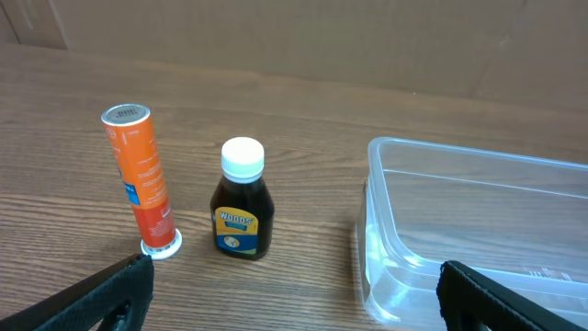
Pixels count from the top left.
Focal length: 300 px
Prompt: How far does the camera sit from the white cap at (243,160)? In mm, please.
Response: 202 mm.

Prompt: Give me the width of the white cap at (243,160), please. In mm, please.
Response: 28 mm.

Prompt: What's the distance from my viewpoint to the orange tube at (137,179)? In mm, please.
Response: 198 mm.

